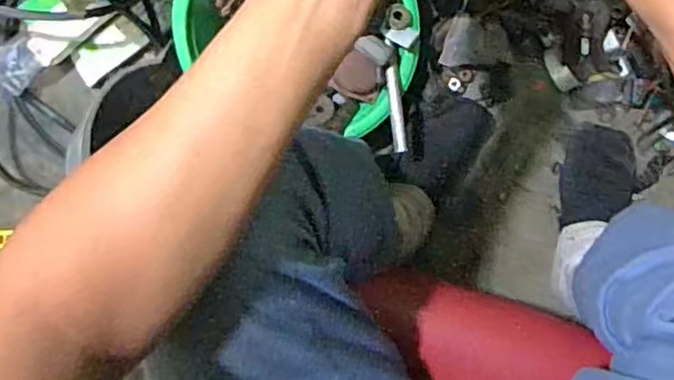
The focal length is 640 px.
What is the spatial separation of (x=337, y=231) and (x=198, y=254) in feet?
1.057

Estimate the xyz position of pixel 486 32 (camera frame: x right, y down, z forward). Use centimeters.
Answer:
(18.6, -19.5, 76.3)

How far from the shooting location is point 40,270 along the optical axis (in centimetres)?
31.5

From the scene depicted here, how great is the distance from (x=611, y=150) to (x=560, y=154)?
0.214ft

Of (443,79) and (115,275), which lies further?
(443,79)

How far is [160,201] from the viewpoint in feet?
1.043

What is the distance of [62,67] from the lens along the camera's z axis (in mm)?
863

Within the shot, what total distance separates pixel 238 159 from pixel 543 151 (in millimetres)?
576

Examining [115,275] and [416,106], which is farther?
[416,106]

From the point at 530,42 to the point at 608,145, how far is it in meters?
0.167

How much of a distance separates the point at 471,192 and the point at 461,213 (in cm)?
3.0

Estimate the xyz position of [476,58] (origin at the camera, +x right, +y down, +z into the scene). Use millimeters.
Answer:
(176, -166, 778)

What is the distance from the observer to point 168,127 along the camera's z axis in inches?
12.75

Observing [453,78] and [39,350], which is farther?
[453,78]

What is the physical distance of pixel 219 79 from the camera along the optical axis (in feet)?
1.064

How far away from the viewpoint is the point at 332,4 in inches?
12.88

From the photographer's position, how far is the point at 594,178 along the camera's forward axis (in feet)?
2.635

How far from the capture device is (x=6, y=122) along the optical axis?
88.5cm

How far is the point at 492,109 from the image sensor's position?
80.0cm

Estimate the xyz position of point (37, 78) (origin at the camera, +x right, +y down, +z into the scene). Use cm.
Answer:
(-38.7, -14.9, 86.9)

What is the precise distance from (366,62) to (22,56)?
1.480 ft
